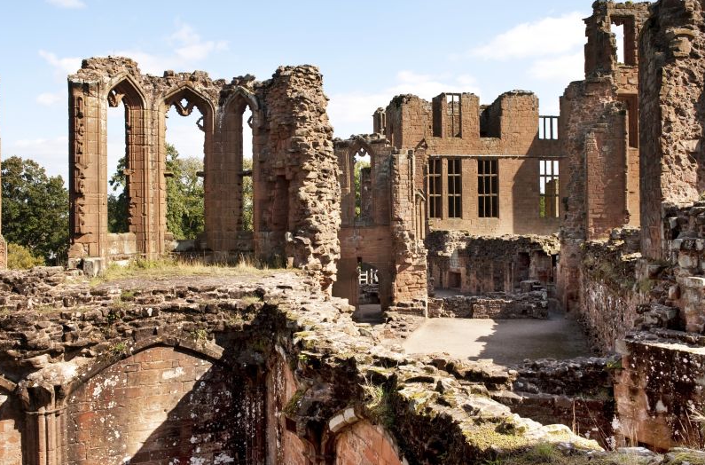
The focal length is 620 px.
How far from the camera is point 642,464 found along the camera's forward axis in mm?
3025

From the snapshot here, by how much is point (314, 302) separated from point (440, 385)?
4.70 meters

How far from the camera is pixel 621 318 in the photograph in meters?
11.2

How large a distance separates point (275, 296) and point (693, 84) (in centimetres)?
762

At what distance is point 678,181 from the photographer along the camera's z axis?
994 centimetres

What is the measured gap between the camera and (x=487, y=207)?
3523cm

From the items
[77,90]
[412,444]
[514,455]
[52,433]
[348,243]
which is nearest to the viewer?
[514,455]

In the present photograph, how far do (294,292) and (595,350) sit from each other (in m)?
7.90

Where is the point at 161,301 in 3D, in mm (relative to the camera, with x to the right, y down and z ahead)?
(-2722, 980, 8861)

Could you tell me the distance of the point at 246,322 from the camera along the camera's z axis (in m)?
8.94

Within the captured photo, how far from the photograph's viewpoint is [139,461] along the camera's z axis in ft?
28.0

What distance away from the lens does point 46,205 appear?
33.1 meters

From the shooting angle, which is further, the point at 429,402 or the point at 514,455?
the point at 429,402

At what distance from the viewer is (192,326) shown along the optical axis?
877cm

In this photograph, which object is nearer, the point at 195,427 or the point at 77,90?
the point at 195,427

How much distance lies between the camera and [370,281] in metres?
37.0

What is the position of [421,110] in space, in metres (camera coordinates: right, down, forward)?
(3.85, -6.78, 34.08)

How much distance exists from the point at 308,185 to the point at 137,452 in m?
7.13

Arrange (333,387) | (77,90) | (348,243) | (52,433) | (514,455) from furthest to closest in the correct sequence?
(348,243)
(77,90)
(52,433)
(333,387)
(514,455)

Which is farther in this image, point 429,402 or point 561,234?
point 561,234

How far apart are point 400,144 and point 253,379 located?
85.9ft

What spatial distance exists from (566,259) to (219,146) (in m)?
12.2

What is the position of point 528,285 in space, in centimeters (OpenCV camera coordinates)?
(713, 213, 2481)
